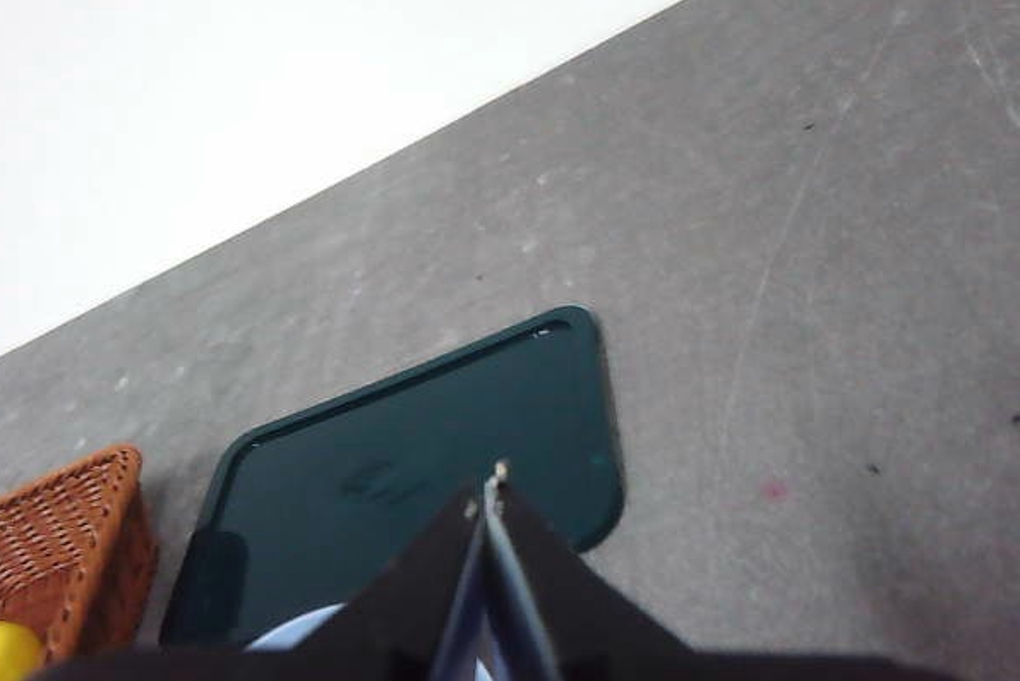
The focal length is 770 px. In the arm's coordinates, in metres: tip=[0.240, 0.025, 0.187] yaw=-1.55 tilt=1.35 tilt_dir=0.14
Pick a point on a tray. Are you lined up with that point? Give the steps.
Tray: at (420, 457)
Going straight down, the gripper lands: below the image
Gap right in the image ≈ -0.117 m
Gap up in the image ≈ 0.222 m
Image right, in the arm's axes = (cos(yaw), sin(yaw)) = (cos(-1.55), sin(-1.55)) = (0.021, -1.000)
Image up, in the arm's axes = (-sin(yaw), cos(yaw)) = (1.000, 0.021)
Move = gap right × image right + gap up × image up = -0.117 × (0.021, -1.000) + 0.222 × (1.000, 0.021) = (0.220, 0.122) m
Goal = tip + move = (0.240, 0.025) + (0.220, 0.122) = (0.460, 0.147) m
Length of the move = √(0.220² + 0.122²) = 0.252 m
Lined up (within 0.02 m)? 0.252 ≥ 0.02, so no
